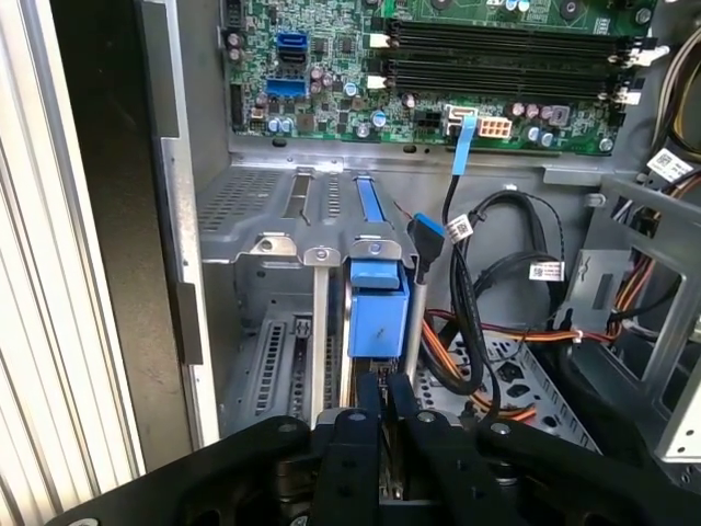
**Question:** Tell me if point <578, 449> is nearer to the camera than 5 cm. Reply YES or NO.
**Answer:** NO

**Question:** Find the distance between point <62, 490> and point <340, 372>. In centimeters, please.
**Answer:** 39.3

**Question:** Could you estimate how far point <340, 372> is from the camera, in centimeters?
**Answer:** 17.9

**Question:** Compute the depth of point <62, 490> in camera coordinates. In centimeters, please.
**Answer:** 40.8

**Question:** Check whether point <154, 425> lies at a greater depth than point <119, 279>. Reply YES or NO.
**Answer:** YES

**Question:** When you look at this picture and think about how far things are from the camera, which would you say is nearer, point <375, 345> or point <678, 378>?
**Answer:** point <375, 345>

